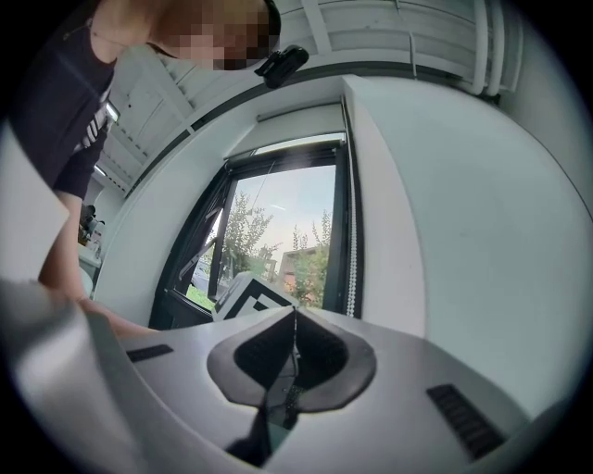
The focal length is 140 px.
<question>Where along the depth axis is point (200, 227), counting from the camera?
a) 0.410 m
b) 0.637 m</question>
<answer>b</answer>
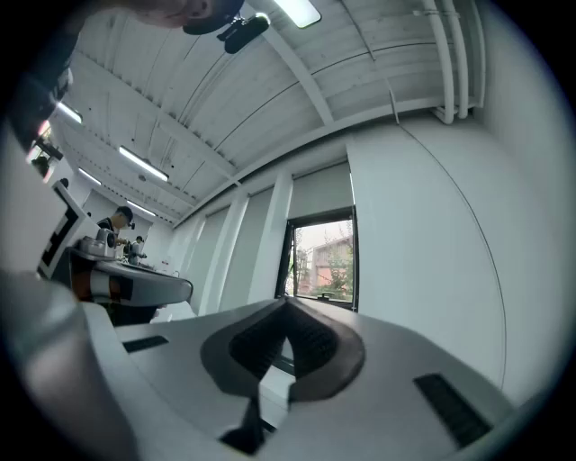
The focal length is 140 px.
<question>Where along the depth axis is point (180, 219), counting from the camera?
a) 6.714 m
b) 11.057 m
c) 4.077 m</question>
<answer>c</answer>
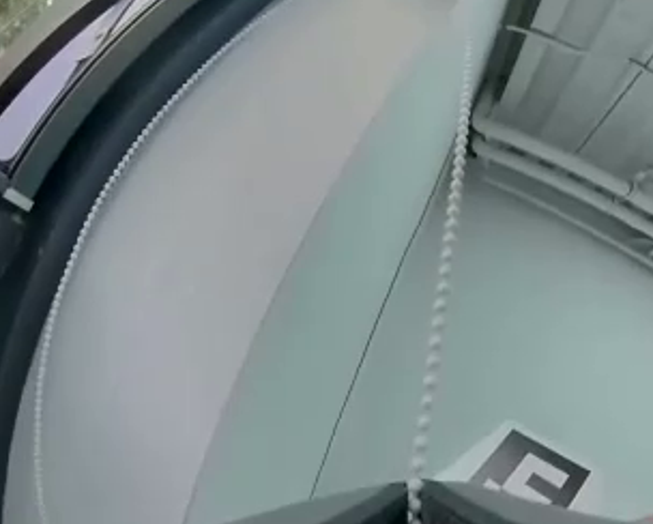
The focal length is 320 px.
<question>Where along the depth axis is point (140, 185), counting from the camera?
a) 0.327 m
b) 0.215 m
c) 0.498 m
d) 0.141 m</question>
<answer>a</answer>
